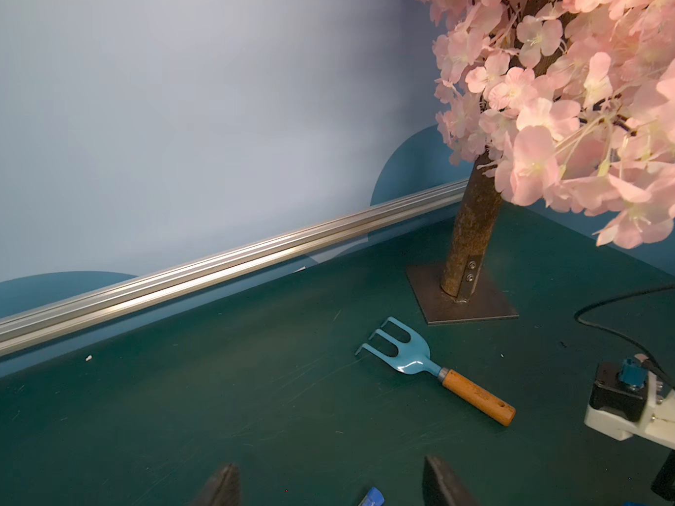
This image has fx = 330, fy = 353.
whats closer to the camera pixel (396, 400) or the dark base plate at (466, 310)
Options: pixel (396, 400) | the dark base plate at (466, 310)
pixel (396, 400)
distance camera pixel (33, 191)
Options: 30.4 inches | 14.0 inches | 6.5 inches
14.0 inches
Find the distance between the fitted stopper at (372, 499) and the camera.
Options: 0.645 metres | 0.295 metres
0.295 metres
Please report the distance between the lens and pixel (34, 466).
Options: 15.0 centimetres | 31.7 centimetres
31.7 centimetres
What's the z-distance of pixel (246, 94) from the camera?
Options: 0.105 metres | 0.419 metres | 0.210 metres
0.419 metres
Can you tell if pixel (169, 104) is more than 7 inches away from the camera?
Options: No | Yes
Yes
